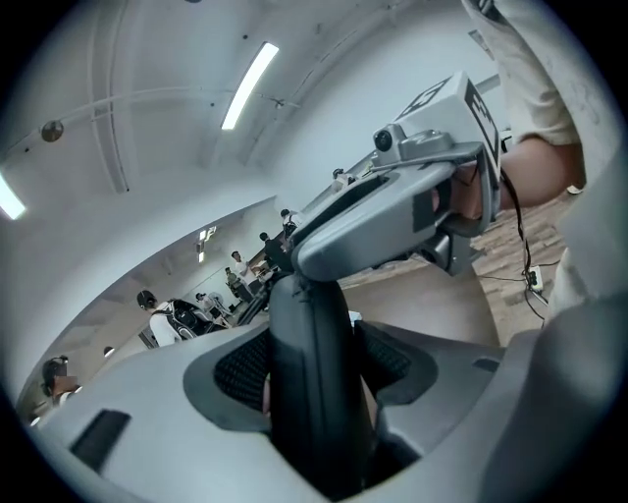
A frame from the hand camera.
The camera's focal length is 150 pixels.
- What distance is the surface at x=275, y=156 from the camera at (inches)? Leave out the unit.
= 116
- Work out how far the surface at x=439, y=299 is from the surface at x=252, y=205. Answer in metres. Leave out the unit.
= 3.24
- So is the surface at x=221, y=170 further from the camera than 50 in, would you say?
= yes
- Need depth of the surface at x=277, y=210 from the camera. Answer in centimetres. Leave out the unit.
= 375
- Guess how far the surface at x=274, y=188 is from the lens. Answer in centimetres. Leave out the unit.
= 340
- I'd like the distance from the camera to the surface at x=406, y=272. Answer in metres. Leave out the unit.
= 0.49
